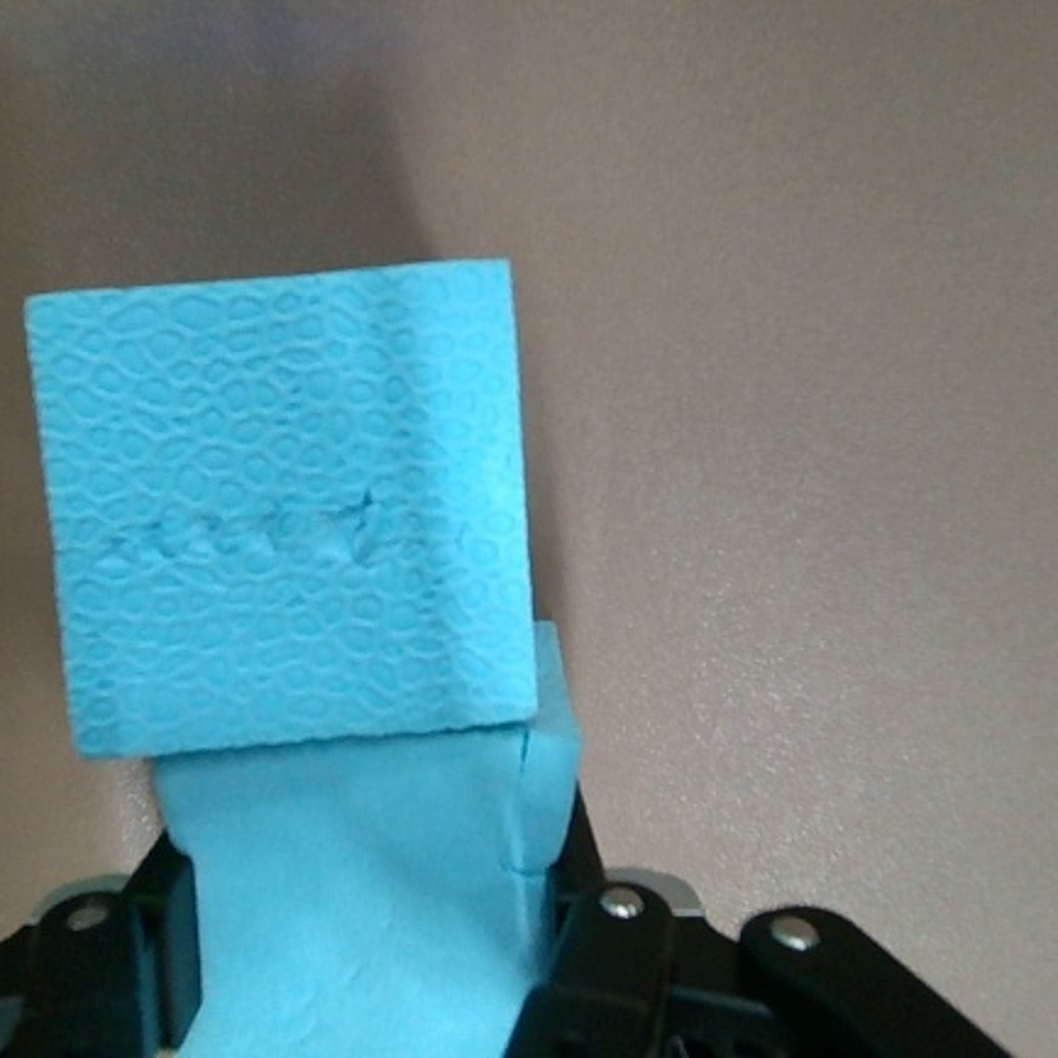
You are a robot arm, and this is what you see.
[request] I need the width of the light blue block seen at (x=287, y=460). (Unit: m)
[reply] 0.060 m
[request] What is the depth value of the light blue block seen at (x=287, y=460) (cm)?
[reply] 12.0 cm
